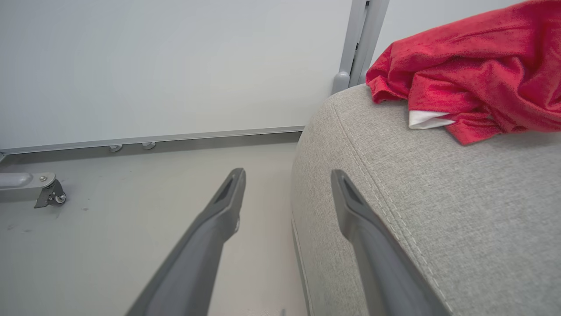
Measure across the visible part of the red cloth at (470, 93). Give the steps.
Real size ≈ 9.5 cm
Edge pixels: (460, 20), (477, 141)
Apparent size = √((477 − 460)² + (141 − 20)²) = 122 px
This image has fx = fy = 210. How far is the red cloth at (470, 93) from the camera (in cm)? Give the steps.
Distance = focal length × real size ÷ apparent size = 210 × 9.5 ÷ 122 = 16.4 cm
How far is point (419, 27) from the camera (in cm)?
47.5
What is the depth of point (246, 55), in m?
0.475
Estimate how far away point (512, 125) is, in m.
0.159
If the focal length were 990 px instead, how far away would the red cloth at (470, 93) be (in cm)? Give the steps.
Distance = focal length × real size ÷ apparent size = 990 × 9.5 ÷ 122 = 77.1 cm
